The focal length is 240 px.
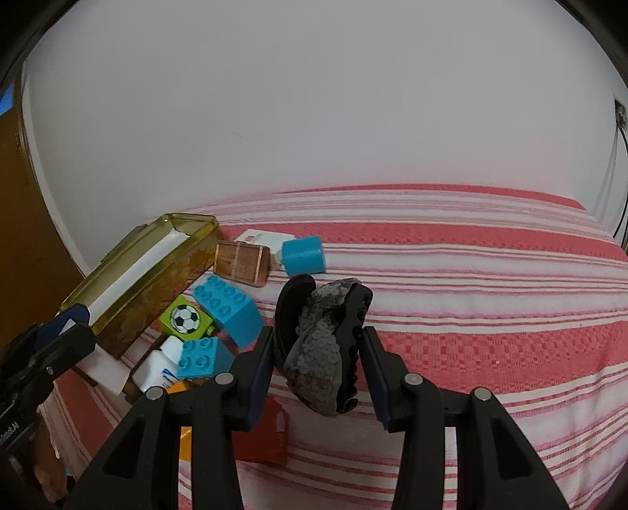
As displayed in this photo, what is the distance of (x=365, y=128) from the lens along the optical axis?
35.7 cm

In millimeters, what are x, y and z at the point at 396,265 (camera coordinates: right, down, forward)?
(83, -5, 240)

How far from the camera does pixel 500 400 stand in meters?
0.111

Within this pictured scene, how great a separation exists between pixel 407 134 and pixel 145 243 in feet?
1.690

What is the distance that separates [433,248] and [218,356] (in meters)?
0.235

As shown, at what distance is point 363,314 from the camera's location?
0.388 feet

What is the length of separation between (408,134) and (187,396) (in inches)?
17.26

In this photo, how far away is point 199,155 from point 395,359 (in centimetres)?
56.0

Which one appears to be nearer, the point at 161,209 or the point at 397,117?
the point at 397,117

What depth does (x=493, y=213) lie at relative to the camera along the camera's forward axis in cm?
27.9

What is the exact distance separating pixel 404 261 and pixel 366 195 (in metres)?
0.184

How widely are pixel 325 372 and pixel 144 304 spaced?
0.245m

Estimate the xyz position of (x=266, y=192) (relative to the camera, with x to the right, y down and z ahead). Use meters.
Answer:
(-0.104, -0.163, 0.492)

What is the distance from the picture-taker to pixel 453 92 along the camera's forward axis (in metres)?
0.266

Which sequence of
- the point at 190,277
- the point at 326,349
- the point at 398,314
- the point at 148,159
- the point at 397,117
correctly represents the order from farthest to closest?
the point at 148,159, the point at 397,117, the point at 190,277, the point at 398,314, the point at 326,349

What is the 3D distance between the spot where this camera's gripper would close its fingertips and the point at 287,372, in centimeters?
3.3

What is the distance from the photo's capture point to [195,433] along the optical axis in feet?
0.162

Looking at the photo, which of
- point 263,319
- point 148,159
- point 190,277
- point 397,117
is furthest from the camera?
point 148,159

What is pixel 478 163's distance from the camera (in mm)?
334

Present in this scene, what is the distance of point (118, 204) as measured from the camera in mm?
638

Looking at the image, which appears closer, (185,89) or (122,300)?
(122,300)

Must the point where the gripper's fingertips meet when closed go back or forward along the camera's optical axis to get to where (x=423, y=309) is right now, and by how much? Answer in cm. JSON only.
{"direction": "forward", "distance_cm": 6.1}

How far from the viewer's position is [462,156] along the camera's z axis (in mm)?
339

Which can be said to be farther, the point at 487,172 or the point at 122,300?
the point at 487,172

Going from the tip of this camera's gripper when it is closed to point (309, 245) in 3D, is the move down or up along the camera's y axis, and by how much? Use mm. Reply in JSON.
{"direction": "up", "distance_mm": 60}

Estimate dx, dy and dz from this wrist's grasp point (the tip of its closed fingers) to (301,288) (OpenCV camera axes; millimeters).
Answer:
(-8, -26, 1)

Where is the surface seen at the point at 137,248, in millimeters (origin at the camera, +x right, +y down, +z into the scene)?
(-335, -40, 367)
